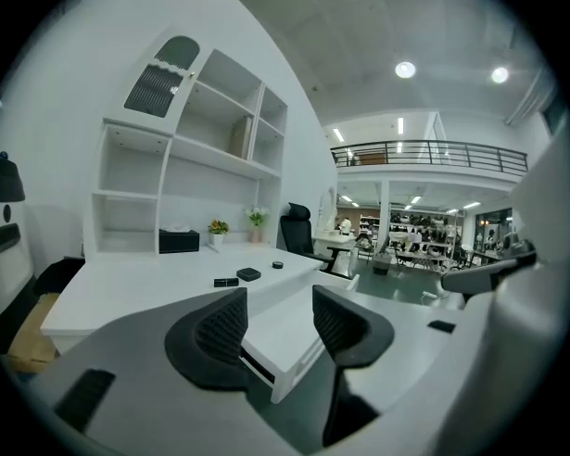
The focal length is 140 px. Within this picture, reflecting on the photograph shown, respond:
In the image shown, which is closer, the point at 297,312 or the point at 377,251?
the point at 297,312

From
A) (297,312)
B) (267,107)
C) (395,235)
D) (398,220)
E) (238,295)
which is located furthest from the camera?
(398,220)

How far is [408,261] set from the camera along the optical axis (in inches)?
123.97

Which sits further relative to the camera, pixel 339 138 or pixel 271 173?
pixel 339 138

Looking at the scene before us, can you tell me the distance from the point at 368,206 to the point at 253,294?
5187 mm

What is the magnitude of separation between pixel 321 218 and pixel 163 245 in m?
1.95

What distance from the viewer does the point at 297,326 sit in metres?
0.41

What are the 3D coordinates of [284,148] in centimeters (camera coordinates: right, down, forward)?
(-0.4, -57.3, 91.8)

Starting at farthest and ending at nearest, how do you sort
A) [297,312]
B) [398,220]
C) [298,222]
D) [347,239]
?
[398,220]
[347,239]
[298,222]
[297,312]

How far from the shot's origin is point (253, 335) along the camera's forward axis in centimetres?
34.5

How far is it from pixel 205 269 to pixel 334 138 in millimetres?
5658

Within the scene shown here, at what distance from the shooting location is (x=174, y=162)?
0.59m

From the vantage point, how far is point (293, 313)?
47.5 cm

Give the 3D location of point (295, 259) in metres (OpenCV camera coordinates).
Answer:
(0.057, 0.174, 0.769)

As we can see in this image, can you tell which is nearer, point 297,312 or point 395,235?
point 297,312

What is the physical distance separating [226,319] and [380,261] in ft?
11.15

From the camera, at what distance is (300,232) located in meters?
1.44

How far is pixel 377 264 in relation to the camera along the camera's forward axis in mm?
2704

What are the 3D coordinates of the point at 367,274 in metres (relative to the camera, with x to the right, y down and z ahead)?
(1.751, 1.006, 2.662)

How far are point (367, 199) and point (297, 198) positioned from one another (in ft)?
13.64

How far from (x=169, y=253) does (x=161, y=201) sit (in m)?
0.28

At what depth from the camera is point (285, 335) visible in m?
0.36

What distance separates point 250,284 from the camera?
1.373 ft
